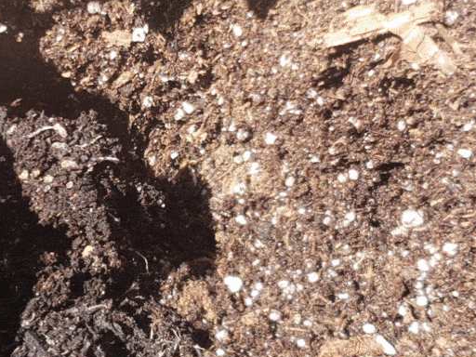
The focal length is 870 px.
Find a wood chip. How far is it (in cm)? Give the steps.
Location: (400, 29)
Endpoints: (339, 22), (452, 56)
Size in pixels = √((452 − 339)² + (56 − 22)²) = 118 px
True size ≈ 3.9 cm
Distance from the camera = focal length × true size / size in pixels = 870 × 3.9 / 118 = 28.8 cm
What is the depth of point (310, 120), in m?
0.31
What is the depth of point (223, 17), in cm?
30.6
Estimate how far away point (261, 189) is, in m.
0.31
